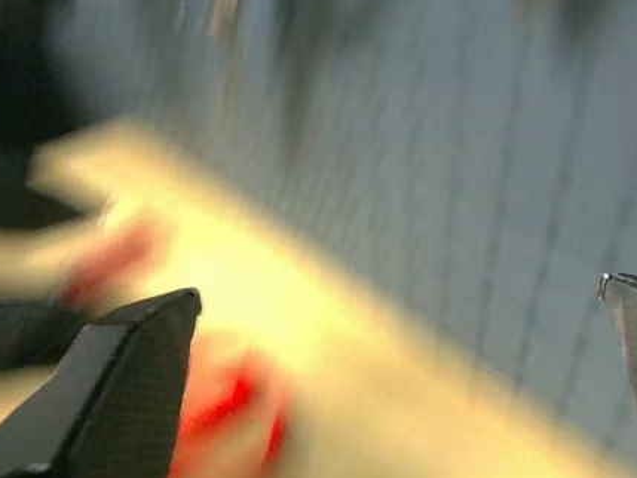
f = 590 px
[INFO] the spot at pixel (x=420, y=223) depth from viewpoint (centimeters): 29
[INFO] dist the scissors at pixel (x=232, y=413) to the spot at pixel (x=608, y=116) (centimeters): 23
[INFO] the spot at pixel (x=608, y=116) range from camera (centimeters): 19
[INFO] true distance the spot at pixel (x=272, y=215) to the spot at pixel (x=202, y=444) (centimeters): 18
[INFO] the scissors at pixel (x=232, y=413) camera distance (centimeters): 31
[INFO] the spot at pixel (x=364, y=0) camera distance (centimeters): 25
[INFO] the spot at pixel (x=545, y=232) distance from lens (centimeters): 23
